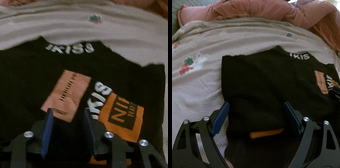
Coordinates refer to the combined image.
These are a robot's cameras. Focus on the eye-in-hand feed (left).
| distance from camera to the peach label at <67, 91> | 15.7 centimetres |
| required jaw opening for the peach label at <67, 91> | 4.1 centimetres |
